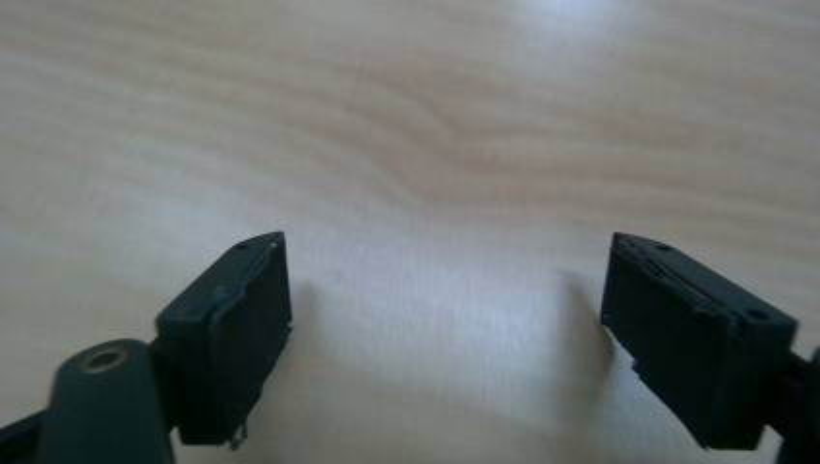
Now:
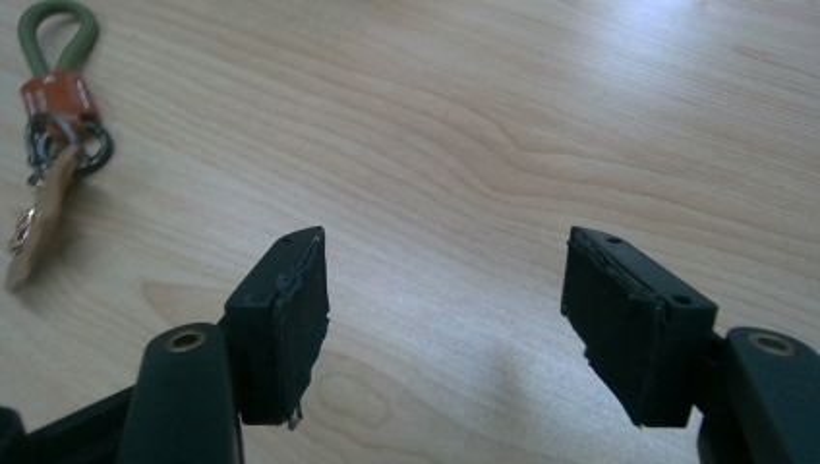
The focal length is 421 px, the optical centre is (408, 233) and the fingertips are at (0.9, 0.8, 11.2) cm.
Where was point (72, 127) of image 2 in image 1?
out of view
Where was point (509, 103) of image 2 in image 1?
[438, 72]
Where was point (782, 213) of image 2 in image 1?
[818, 181]
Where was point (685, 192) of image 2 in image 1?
[689, 168]
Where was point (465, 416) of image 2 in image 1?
out of view
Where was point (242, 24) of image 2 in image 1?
out of view
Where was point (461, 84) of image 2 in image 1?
[368, 51]
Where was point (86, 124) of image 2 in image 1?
out of view
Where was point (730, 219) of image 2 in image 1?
[752, 198]
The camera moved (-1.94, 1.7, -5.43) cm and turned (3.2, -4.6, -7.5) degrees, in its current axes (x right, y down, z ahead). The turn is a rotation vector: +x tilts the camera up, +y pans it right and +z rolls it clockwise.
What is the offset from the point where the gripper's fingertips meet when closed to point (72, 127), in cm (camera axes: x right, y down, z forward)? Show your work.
In image 1: out of view, so can't triangulate
Depth ≈ 18.0 cm
Right of the camera ≈ -14.5 cm
Down from the camera ≈ -4.6 cm
From the fingertips = (right, down, depth) − fingertips = (-14.5, -4.6, 18.0) − (0.9, 0.8, 11.2) = (-15.4, -5.4, 6.8) cm
Between the fingers? no
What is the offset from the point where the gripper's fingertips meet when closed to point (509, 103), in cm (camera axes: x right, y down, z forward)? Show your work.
In image 1: (438, 72)
Lens distortion: small
Corrected for the turn = (438, 72) rotated by (-3.2, 4.6, 7.5) degrees = (490, 104)
Shift in x = 490 − 509 = -19 px
Pixels from centre = 490 − 408 = 82 px
Depth = (focal length × move right − pixels from centre × move ahead) ÷ shift = (421 × (-1.94) − 82 × (-5.43)) ÷ (-19) = (-816.74 − (-445.26)) ÷ (-19) = -371.48 ÷ (-19) = 19.6 cm
Right of the camera = (x − centre x) × depth ÷ focal length = (509 − 408) × 19.6 ÷ 421 = 4.7 cm
Down from the camera = (y − centre y) × depth ÷ focal length = (103 − 233) × 19.6 ÷ 421 = -6.1 cm
From the fingertips = (right, down, depth) − fingertips = (4.7, -6.1, 19.6) − (0.9, 0.8, 11.2) = (3.8, -6.9, 8.4) cm
Between the fingers? no
